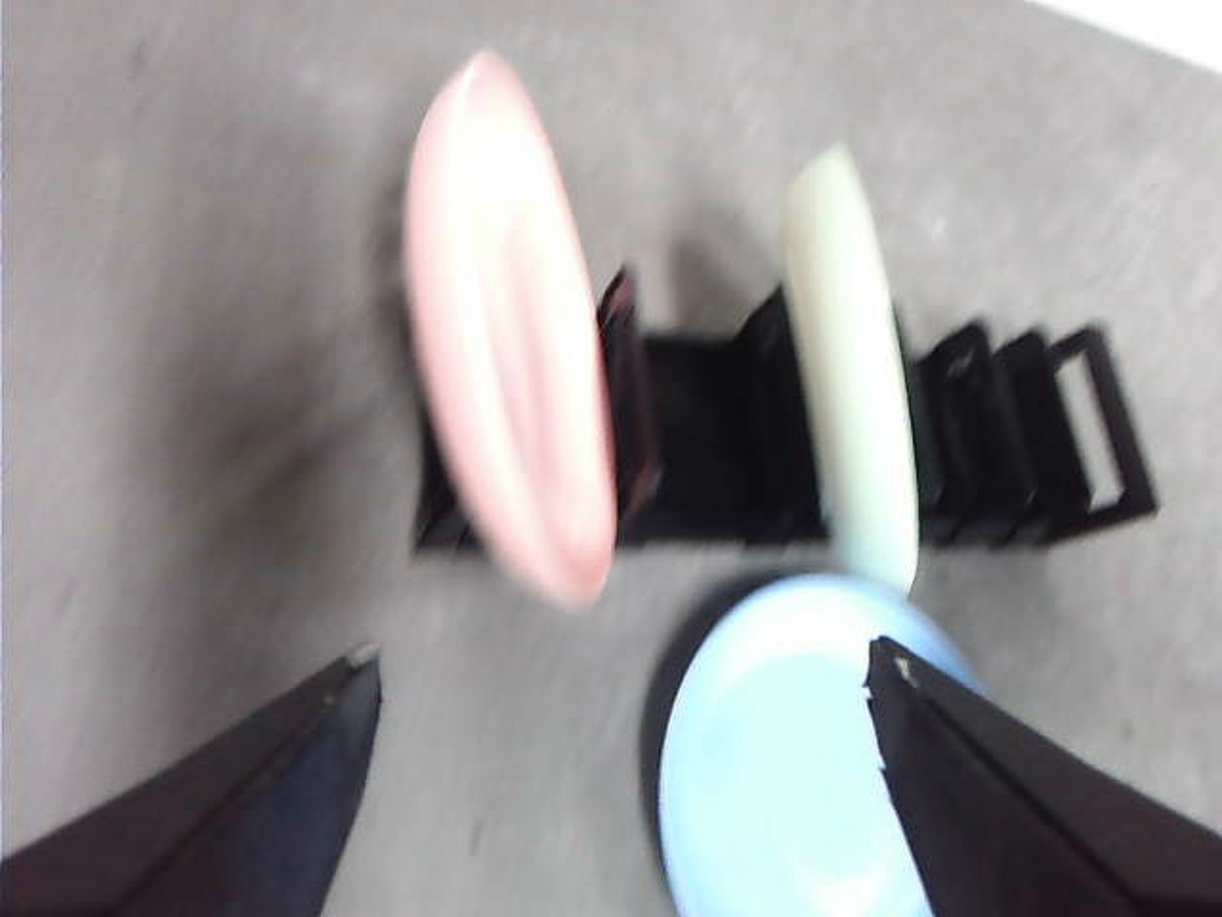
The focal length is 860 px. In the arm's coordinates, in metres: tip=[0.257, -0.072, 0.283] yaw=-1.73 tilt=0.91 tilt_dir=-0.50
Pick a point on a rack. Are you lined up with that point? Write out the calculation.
Rack: at (1032, 440)
Where the gripper would land if lowered vertically: (362, 826)
Error right in the picture ≈ 0.334 m
Error up in the picture ≈ 0.207 m
Picture right, in the arm's axes = (cos(yaw), sin(yaw)) = (cos(-1.73), sin(-1.73)) = (-0.159, -0.987)
Picture up, in the arm's axes = (-sin(yaw), cos(yaw)) = (0.987, -0.159)
Move = error right × picture right + error up × picture up = 0.334 × (-0.159, -0.987) + 0.207 × (0.987, -0.159) = (0.151, -0.363) m
New position = tip + move = (0.257, -0.072) + (0.151, -0.363) = (0.408, -0.435) m
Length of the move = √(0.151² + (-0.363)²) = 0.393 m
Lined up (within 0.02 m)? 0.393 ≥ 0.02, so no
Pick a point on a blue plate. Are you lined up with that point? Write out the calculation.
Blue plate: at (802, 767)
Where the gripper would land if lowered vertically: (362, 826)
Error right in the picture ≈ 0.203 m
Error up in the picture ≈ 0.032 m
Picture right, in the arm's axes = (cos(yaw), sin(yaw)) = (cos(-1.73), sin(-1.73)) = (-0.159, -0.987)
Picture up, in the arm's axes = (-sin(yaw), cos(yaw)) = (0.987, -0.159)
Move = error right × picture right + error up × picture up = 0.203 × (-0.159, -0.987) + 0.032 × (0.987, -0.159) = (-0.001, -0.205) m
New position = tip + move = (0.257, -0.072) + (-0.001, -0.205) = (0.256, -0.277) m
Length of the move = √((-0.001)² + (-0.205)²) = 0.205 m
Lined up (within 0.02 m)? 0.205 ≥ 0.02, so no
